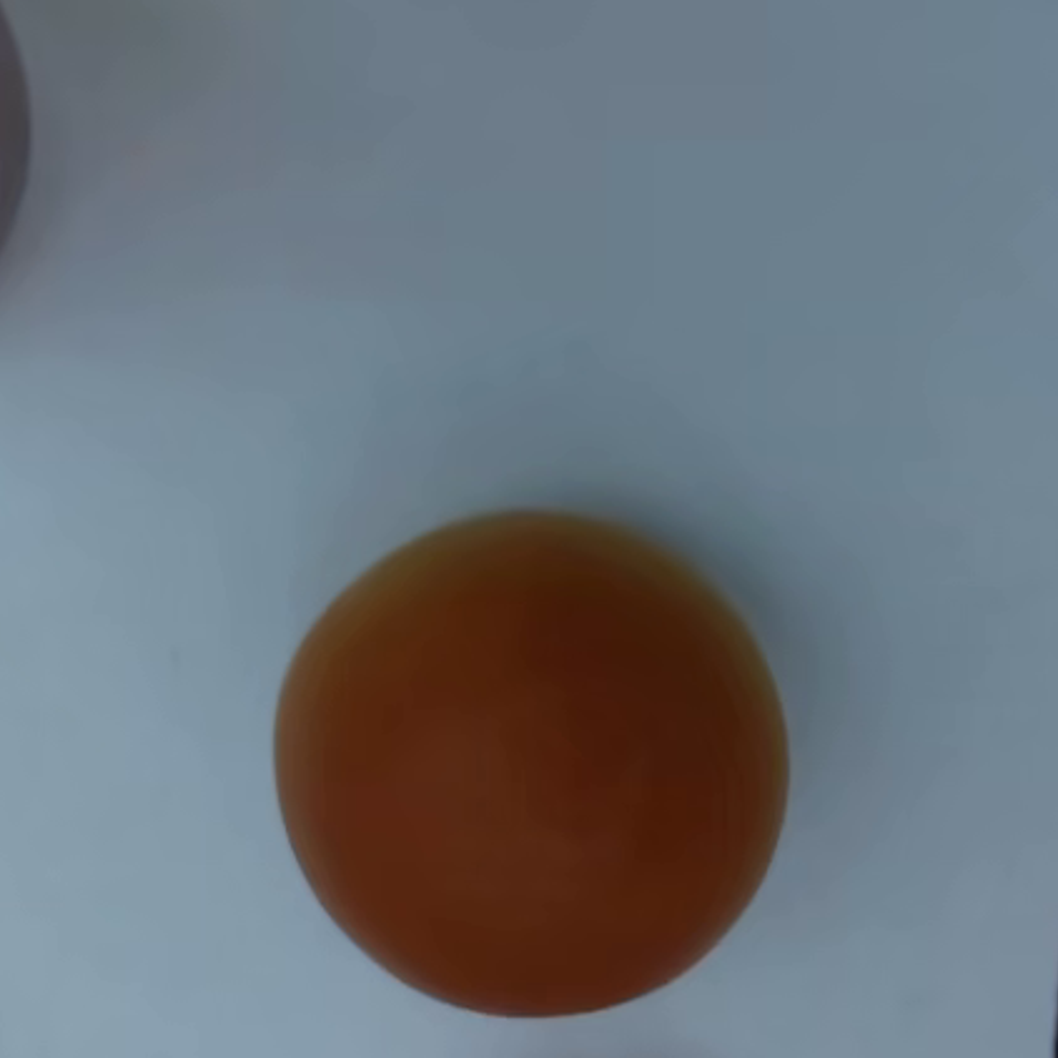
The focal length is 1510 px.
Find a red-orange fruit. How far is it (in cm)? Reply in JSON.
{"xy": [532, 733], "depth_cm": 19.3}
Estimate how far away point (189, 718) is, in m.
0.221
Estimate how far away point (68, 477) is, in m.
0.217
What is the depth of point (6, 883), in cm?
22.3
